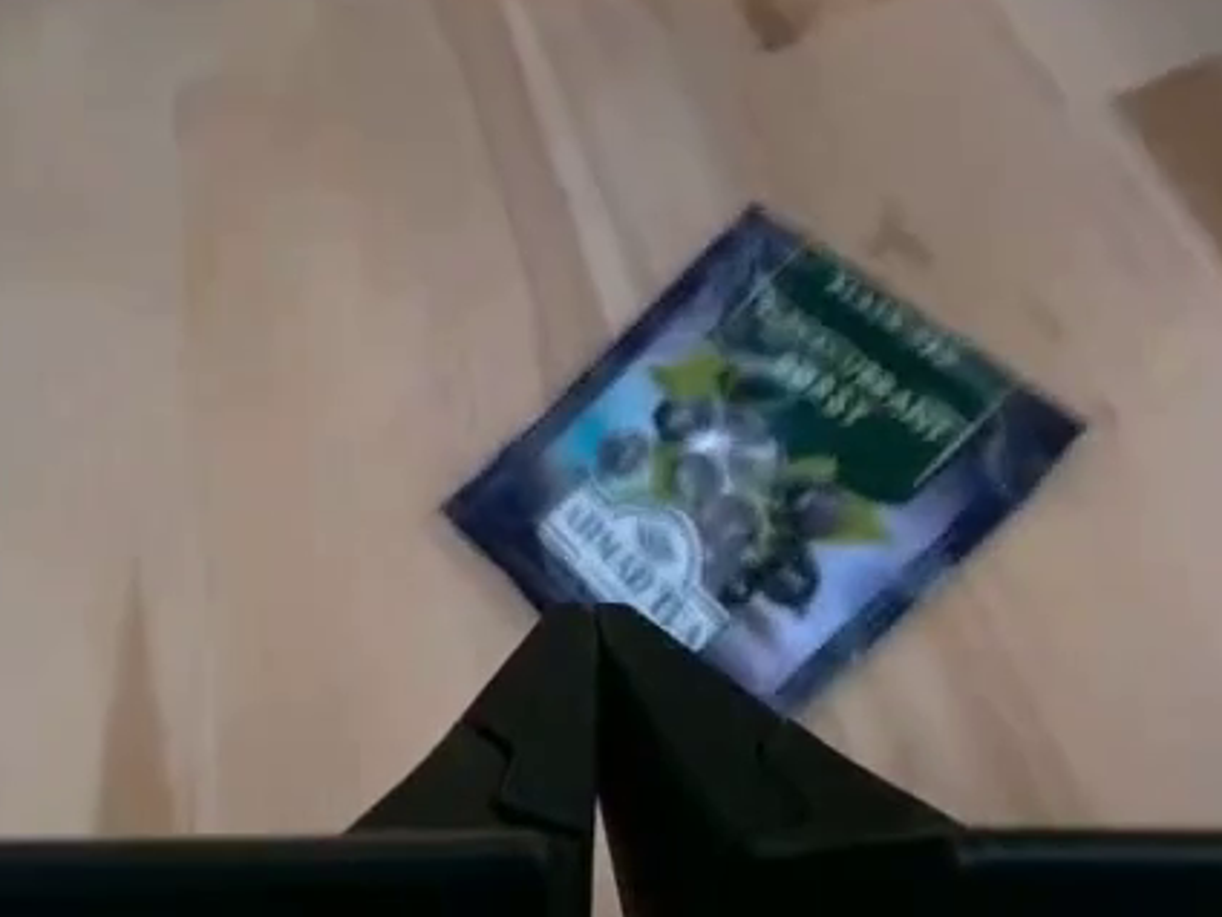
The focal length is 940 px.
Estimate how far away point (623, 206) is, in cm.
17.7
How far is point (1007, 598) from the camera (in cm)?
13.0
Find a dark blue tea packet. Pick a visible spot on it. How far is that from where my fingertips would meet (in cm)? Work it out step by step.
Where the fingertips would meet: pixel (604, 636), depth: about 10.9 cm
Dark blue tea packet: pixel (765, 454), depth: about 14.7 cm
Forward = object depth - fingertip depth = 14.7 - 10.9 = 3.8 cm
Right of the fingertips: about 2.9 cm
Down from the fingertips: about -2.2 cm
Distance = sqrt(forward^2 + right^2 + down^2) = sqrt(3.8^2 + 2.9^2 + (-2.2)^2) = 5.3 cm
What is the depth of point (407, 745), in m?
0.154
